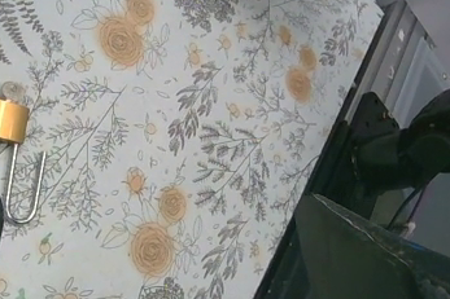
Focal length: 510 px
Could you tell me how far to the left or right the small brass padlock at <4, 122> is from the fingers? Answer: 99 millimeters left
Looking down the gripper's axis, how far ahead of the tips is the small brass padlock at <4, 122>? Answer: ~144 millimeters
